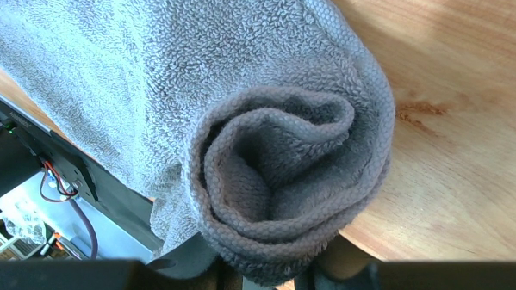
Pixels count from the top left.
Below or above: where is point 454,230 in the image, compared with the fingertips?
below
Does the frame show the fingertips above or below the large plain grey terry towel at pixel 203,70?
below
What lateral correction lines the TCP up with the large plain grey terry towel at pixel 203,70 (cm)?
2.4 cm to the left
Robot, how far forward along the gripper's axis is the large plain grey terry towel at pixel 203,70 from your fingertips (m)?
0.021 m
